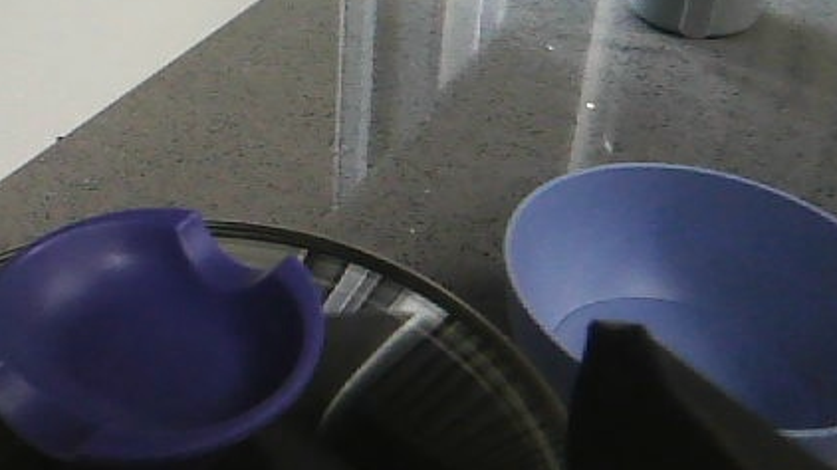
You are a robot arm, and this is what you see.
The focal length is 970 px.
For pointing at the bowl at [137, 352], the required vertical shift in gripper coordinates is down.
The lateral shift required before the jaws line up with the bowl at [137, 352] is 24 mm to the left.
